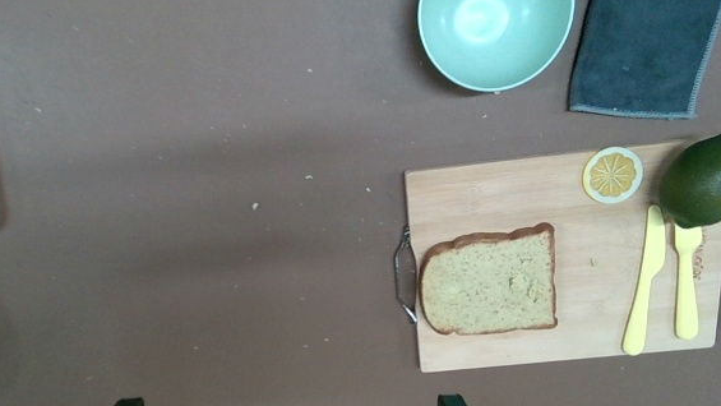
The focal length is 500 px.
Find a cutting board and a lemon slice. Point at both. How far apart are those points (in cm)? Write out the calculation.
Cutting board: pixel (508, 195), depth ≈ 50.9 cm
Lemon slice: pixel (613, 171), depth ≈ 49.7 cm
Gap across the image ≈ 10.5 cm
Depth gap = 50.9 - 49.7 = 1.2 cm
Distance = sqrt(gap across the image^2 + depth gap^2) = sqrt(10.5^2 + 1.2^2) = 10.6 cm
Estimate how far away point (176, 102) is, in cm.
50.4
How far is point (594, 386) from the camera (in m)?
0.576
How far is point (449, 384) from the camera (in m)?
0.585
